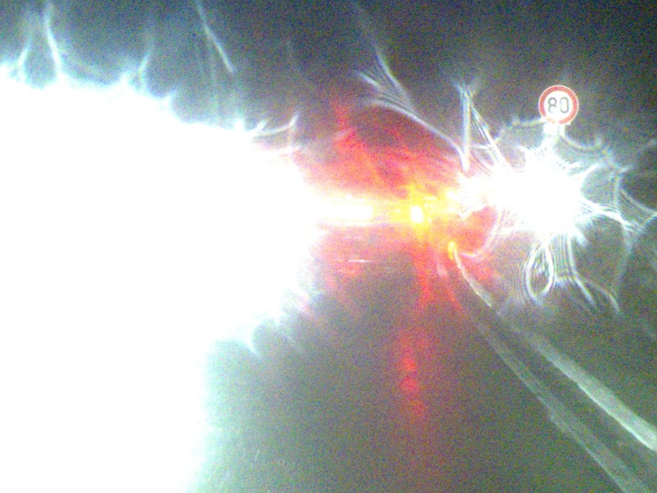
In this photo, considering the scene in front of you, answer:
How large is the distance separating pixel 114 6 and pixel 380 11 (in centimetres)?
3774

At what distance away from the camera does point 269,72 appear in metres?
24.2

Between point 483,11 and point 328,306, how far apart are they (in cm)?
977

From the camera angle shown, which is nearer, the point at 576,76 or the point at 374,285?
the point at 374,285

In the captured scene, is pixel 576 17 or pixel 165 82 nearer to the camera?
pixel 576 17

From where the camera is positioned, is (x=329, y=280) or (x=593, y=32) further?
(x=593, y=32)

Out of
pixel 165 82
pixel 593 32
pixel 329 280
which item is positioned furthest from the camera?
pixel 165 82

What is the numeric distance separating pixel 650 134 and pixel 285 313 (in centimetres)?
1023

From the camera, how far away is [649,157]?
108ft

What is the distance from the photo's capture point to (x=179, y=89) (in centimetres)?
7724

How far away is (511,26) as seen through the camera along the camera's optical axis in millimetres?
33003

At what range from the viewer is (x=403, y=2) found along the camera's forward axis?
3322cm

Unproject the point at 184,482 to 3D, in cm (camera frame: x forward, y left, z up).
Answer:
(1087, 69, -112)

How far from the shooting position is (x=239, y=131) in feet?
80.0

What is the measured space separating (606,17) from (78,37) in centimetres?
3884

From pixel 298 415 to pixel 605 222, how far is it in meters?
20.1

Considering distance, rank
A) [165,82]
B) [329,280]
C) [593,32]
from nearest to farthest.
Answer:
[329,280] → [593,32] → [165,82]

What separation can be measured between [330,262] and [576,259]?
30.8 ft

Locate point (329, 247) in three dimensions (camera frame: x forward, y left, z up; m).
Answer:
(24.45, -0.01, -0.01)

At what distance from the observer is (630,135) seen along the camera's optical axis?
33032mm

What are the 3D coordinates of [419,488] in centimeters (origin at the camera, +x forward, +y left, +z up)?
(1064, -43, -112)

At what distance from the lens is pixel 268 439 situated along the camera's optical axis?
12340mm

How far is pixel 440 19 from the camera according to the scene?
3317 cm
